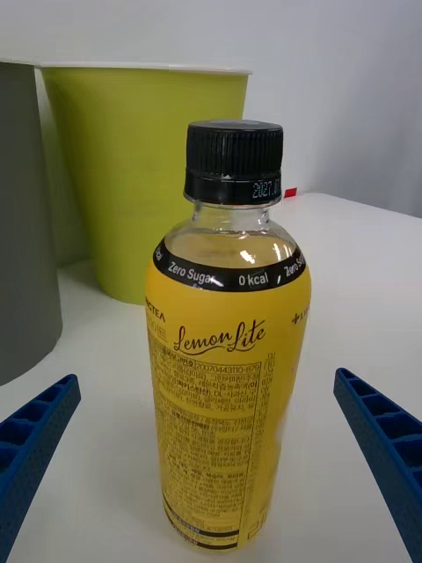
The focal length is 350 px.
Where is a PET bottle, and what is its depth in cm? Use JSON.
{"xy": [226, 353], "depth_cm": 11.0}
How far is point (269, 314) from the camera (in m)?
0.11
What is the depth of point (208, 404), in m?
0.12
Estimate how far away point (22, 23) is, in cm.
34.2
